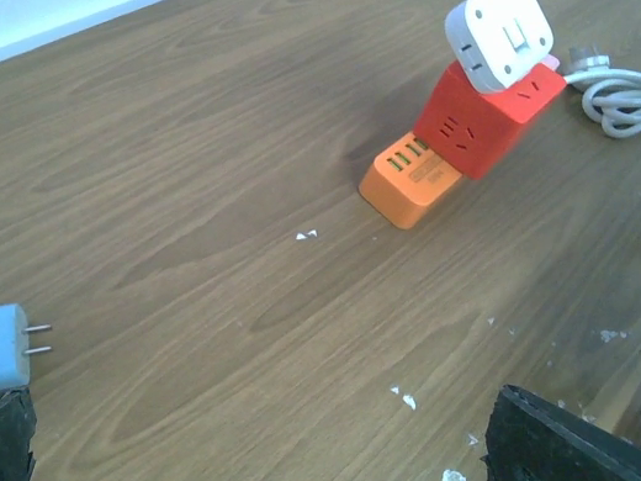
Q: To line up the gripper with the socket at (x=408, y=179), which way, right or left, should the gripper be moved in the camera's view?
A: right
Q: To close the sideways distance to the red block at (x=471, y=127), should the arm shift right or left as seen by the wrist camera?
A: right
